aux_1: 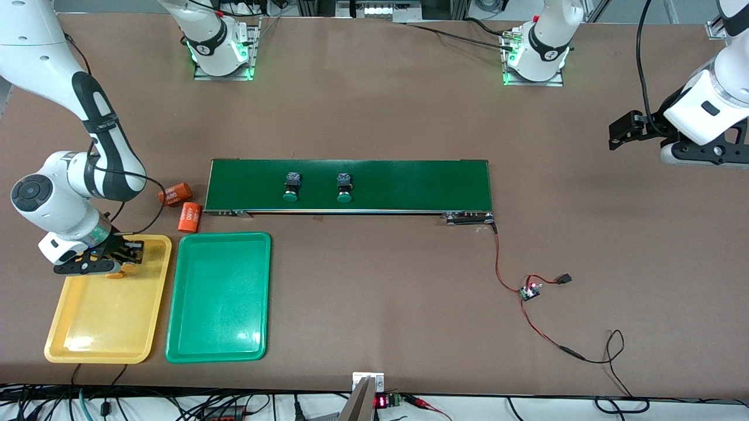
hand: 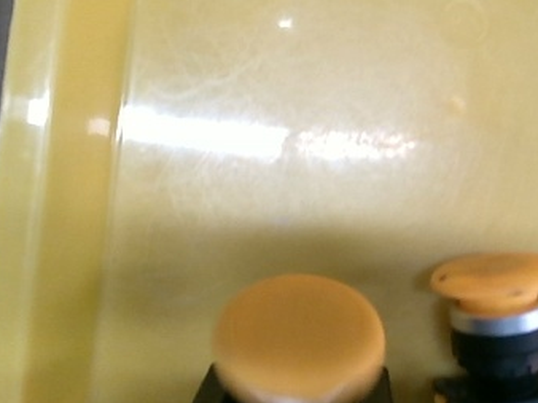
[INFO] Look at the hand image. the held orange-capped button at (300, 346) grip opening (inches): 1.5
